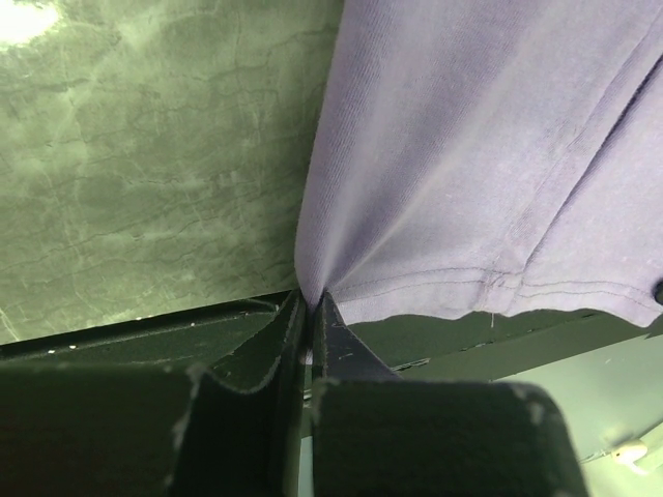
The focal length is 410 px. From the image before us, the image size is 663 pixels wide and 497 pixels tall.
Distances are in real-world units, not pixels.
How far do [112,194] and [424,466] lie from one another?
10.8 centimetres

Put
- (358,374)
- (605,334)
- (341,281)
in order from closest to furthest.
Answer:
1. (358,374)
2. (341,281)
3. (605,334)

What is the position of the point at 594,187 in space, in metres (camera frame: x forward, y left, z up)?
(0.162, -0.107, 0.026)

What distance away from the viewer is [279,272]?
5.87 inches

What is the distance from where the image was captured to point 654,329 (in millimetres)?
307

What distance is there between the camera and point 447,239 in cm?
15.6

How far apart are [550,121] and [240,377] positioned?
12.7 cm

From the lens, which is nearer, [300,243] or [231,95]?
[231,95]

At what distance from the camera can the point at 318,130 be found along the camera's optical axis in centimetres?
11.1

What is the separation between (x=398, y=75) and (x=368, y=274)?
7.4 centimetres

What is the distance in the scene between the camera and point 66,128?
0.10 m

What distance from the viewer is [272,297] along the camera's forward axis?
0.515 feet

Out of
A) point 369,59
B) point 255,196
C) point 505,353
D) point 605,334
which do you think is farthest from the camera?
point 605,334

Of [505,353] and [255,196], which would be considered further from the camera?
[505,353]

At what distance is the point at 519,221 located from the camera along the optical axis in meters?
0.16

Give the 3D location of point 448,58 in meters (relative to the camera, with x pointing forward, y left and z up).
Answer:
(0.107, -0.031, 0.051)

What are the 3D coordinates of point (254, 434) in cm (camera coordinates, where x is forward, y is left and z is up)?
(5.1, 1.0, -2.3)

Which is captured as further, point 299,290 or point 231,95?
point 299,290

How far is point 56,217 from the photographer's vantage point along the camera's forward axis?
0.11m

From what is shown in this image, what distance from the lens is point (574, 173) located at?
0.15 metres

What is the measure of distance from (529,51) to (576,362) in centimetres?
27.3

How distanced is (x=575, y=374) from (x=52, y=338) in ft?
1.16

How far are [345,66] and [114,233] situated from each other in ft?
0.26
